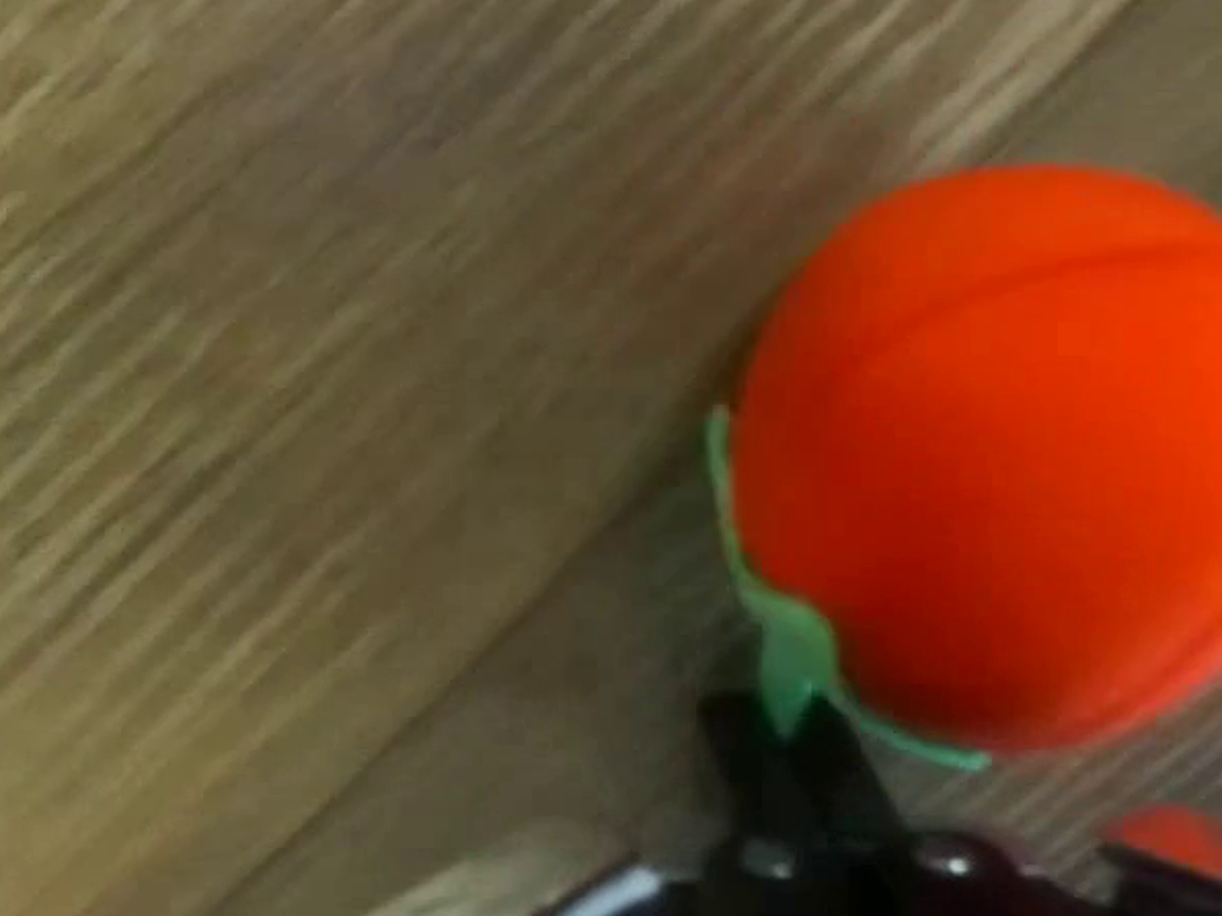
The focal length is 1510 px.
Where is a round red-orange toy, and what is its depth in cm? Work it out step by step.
Location: (1038, 405)
Endpoints: (911, 729), (1145, 182)
Size in the image = √((1145 − 911)² + (729 − 182)²) = 595 px
True size ≈ 5.7 cm
Depth = focal length × true size / size in the image = 1510 × 5.7 / 595 = 14.5 cm
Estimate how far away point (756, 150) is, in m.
0.151
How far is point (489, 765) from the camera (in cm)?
17.3
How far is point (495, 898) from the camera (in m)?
0.118
